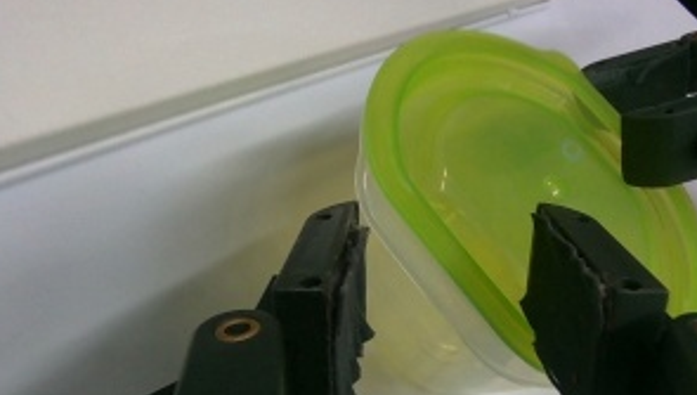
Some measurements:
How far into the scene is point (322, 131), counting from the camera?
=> 19.5 cm
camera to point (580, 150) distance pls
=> 14.5 cm
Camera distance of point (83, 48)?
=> 15.8 cm
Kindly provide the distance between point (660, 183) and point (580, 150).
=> 2.4 cm
